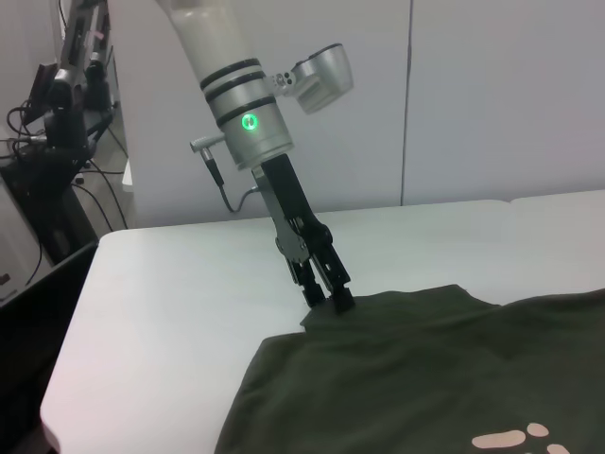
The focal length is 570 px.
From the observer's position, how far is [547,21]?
0.82m

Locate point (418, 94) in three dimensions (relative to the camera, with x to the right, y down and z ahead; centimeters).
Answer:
(15.8, -19.3, 82.3)

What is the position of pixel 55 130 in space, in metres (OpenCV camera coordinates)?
(-0.675, -0.262, 1.544)

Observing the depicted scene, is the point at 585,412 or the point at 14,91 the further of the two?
the point at 14,91

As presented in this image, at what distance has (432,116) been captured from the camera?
2.758ft

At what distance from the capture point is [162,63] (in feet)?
2.46

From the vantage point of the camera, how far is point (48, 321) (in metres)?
0.67

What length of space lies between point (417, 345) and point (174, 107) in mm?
469

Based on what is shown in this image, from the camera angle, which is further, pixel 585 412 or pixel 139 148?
pixel 139 148

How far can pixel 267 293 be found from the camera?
0.61 meters

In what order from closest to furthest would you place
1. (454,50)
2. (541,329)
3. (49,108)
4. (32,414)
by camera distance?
(541,329) → (32,414) → (454,50) → (49,108)

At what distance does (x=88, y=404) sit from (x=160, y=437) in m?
0.07

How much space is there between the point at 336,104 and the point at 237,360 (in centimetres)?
43.5

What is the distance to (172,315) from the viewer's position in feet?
1.87

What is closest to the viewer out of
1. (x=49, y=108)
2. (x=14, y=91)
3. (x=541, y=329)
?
(x=541, y=329)

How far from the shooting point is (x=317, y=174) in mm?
842

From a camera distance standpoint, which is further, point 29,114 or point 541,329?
point 29,114

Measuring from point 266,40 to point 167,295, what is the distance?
36.4cm

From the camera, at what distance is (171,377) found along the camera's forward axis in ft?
1.56

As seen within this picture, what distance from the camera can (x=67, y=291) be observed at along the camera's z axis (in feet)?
2.25

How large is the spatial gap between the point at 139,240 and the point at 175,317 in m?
0.22

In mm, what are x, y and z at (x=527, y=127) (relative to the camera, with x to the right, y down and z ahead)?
(335, -155, 879)

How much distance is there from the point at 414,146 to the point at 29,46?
190.0 centimetres
